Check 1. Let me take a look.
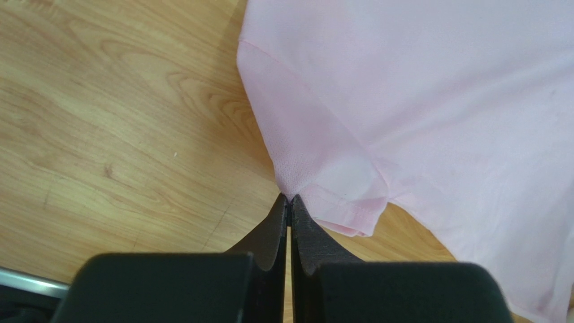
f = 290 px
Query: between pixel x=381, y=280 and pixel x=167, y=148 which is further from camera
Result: Pixel x=167, y=148.
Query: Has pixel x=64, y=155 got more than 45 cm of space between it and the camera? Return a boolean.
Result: False
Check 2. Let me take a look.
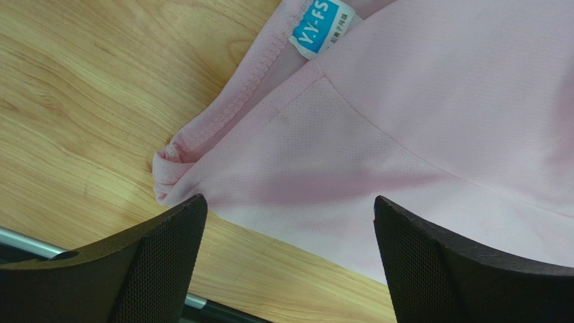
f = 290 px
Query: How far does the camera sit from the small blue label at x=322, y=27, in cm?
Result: 12.7 cm.
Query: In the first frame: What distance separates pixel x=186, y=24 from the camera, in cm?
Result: 19.9 cm.
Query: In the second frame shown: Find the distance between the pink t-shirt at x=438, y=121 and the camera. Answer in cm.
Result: 15.4 cm.
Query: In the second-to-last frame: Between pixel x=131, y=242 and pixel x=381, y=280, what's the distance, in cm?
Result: 23.3 cm.
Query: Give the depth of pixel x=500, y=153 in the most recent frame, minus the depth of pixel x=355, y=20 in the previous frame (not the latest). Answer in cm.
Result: -6.7 cm.
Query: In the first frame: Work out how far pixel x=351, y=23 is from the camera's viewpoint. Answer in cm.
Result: 23.1 cm.
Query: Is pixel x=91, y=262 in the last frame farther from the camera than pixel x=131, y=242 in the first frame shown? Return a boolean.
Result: False
